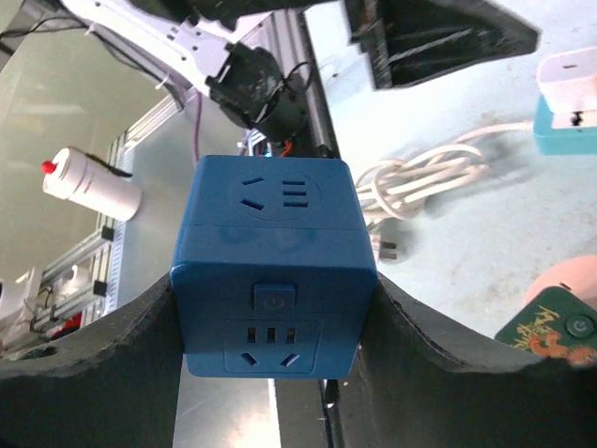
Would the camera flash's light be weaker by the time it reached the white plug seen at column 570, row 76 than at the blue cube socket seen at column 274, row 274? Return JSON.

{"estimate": "yes"}

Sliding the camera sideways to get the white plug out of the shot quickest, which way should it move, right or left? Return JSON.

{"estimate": "left"}

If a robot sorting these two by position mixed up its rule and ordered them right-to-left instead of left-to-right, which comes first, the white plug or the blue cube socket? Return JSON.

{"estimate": "the white plug"}

